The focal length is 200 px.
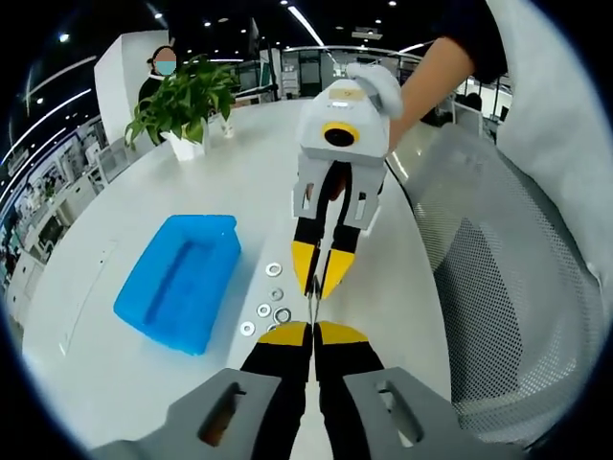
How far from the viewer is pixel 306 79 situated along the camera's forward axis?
434.3cm

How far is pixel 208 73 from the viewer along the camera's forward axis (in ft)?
1.343

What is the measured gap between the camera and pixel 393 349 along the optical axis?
15.9 centimetres

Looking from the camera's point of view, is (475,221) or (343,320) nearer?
(343,320)

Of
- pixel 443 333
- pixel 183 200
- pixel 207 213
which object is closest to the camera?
pixel 443 333

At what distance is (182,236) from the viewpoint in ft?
0.865

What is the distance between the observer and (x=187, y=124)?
447 millimetres

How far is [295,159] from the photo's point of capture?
0.469 m

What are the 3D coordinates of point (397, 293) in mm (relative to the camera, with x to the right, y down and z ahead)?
(97, 70, 205)

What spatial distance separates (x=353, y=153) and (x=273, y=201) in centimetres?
21.2

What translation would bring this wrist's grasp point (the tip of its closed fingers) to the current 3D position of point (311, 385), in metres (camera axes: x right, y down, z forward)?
(-0.002, 0.078, 0.025)

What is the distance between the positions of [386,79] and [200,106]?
21.49 inches

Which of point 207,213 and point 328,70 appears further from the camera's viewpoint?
point 328,70

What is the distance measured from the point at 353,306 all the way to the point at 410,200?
228 mm

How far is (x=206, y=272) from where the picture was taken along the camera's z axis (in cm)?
18.0

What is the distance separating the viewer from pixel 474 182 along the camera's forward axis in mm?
219

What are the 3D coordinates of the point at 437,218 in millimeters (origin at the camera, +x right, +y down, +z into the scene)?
(202, -19, 277)

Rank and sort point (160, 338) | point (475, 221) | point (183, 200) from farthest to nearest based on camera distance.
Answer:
point (183, 200), point (475, 221), point (160, 338)

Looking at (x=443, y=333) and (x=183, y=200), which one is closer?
(x=443, y=333)

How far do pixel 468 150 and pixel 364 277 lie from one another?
10.15 inches

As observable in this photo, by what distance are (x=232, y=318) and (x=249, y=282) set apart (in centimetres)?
5.0

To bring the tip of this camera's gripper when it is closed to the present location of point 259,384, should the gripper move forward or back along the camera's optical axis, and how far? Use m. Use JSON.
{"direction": "back", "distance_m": 0.066}

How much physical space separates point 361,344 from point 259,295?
0.527 ft

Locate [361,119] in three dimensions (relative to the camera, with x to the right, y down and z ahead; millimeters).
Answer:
(35, -76, 120)

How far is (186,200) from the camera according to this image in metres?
0.371

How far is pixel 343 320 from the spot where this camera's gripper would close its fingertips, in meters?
0.085

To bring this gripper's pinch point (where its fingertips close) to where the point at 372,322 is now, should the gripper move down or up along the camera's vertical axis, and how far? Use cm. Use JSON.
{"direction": "down", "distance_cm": 3.4}
